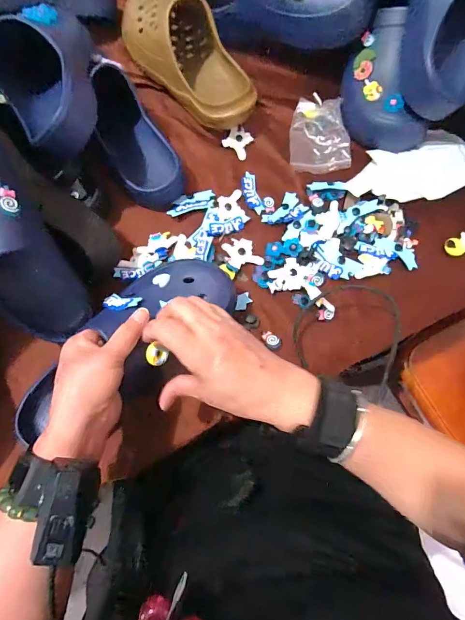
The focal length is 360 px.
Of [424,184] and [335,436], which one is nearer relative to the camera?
[335,436]

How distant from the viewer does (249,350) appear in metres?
0.314

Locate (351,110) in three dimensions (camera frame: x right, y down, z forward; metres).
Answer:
(0.169, -0.283, 0.507)

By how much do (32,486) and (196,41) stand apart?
26.07 inches

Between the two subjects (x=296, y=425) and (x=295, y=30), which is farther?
(x=295, y=30)

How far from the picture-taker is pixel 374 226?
470 mm

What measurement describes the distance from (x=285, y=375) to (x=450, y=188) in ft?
1.186

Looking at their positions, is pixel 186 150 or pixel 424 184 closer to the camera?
pixel 424 184

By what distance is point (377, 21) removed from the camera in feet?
1.610

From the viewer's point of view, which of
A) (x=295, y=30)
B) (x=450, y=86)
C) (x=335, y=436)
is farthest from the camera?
(x=295, y=30)

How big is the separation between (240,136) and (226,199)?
0.112 m

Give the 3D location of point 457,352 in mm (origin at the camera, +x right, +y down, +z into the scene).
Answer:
(400, 76, 634)

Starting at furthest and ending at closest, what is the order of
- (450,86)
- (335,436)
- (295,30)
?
1. (295,30)
2. (450,86)
3. (335,436)

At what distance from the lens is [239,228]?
0.488 meters

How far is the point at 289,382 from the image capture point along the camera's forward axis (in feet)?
1.005

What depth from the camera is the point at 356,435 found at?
290 millimetres

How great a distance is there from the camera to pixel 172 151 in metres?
0.479

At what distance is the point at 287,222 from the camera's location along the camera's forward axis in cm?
48.4

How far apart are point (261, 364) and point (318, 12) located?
0.488 m

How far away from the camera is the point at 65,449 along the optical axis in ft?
0.959

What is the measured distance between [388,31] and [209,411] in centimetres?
55.3

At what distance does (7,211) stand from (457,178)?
0.529 metres

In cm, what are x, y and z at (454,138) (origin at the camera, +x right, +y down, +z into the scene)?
(32.0, -24.8, 51.7)
